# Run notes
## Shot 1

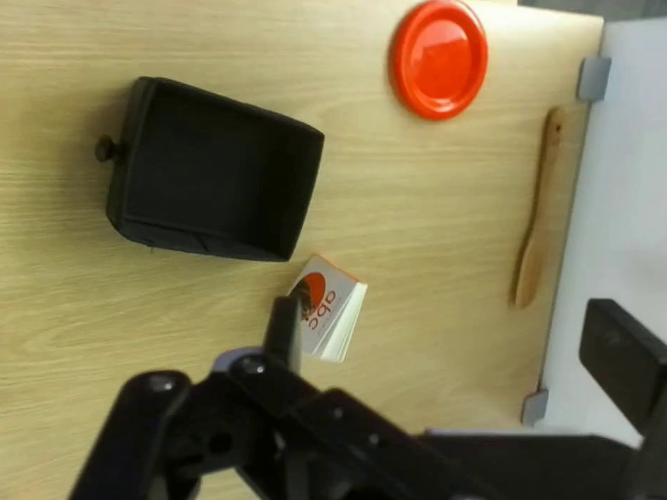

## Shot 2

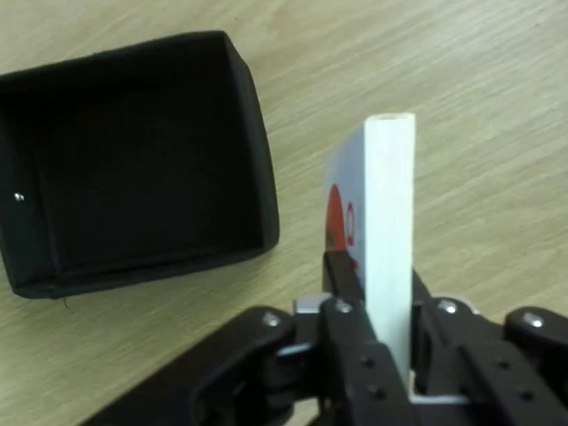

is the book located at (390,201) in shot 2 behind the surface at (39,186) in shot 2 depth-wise no
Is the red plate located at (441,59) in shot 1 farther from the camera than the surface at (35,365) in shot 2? yes
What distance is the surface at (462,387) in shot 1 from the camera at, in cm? 79.9
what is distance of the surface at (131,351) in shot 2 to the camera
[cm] 37.0
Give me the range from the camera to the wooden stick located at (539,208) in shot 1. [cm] 75.3
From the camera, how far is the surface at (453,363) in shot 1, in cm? 77.3
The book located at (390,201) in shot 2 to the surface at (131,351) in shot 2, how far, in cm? 29.2
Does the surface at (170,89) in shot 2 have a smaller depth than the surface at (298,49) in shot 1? yes
